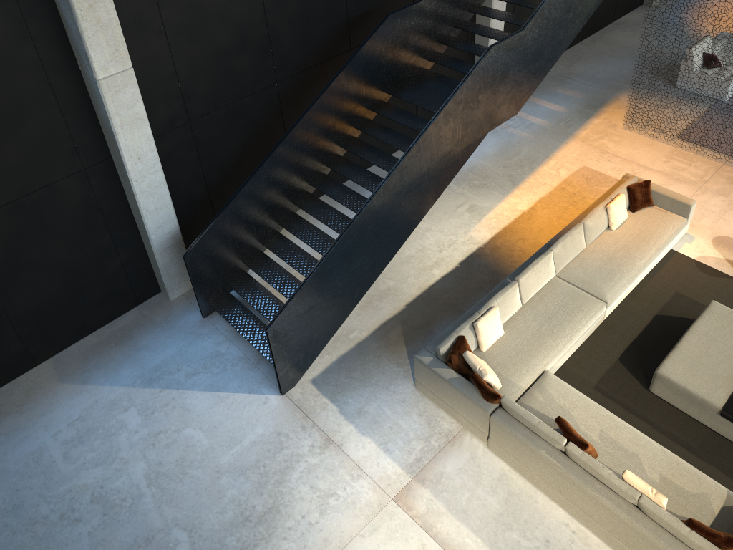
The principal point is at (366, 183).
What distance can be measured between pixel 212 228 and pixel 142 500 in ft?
10.0

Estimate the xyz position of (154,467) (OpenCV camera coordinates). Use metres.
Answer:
(-2.26, 3.02, 6.67)

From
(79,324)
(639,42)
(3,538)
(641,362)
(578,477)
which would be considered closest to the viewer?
(578,477)

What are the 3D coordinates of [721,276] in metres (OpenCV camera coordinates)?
(4.69, 1.23, 8.31)

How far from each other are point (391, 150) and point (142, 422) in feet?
19.7

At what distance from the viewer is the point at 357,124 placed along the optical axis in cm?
897

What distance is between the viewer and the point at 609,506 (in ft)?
17.9

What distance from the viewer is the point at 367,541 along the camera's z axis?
591 cm

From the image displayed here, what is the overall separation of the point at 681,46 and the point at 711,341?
9.06m

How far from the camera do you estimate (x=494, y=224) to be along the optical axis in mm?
9496

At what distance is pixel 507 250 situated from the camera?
901 cm

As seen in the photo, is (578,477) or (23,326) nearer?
(578,477)

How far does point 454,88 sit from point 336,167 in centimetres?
206

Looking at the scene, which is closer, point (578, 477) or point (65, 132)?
point (578, 477)

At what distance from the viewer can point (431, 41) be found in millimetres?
9410

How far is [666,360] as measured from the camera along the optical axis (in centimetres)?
684

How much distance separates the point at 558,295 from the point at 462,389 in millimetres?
1992

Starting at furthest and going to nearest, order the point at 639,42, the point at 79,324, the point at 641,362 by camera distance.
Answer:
the point at 639,42
the point at 79,324
the point at 641,362

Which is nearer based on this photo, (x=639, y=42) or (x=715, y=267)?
(x=715, y=267)

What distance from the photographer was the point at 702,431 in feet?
21.5

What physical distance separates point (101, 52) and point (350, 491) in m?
5.13

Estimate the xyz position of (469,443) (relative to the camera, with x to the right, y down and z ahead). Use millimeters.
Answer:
(1086, 2752, 6641)

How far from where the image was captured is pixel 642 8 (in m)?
15.9
